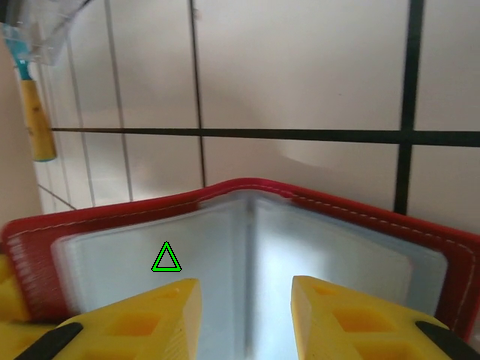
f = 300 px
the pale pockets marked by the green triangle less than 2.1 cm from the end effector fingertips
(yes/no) No
